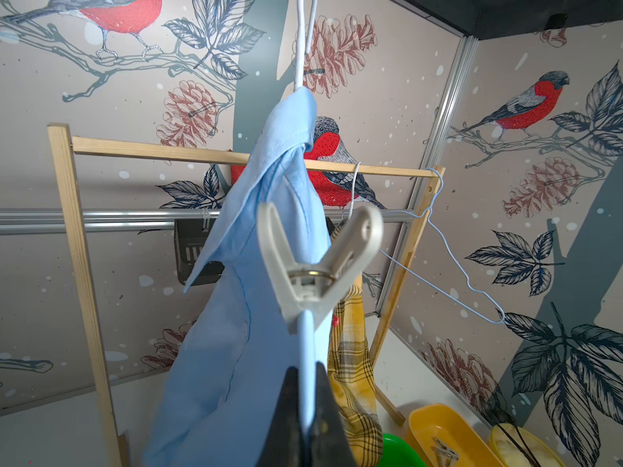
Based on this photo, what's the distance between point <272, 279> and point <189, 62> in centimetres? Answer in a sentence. Between point <272, 279> and point <189, 62>, the distance is 57.5 cm.
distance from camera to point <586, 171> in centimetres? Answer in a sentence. The z-distance from the camera to point <586, 171> is 62.0 cm.
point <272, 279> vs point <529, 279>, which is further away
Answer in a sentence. Between point <272, 279> and point <529, 279>, the more distant from the lens is point <529, 279>.
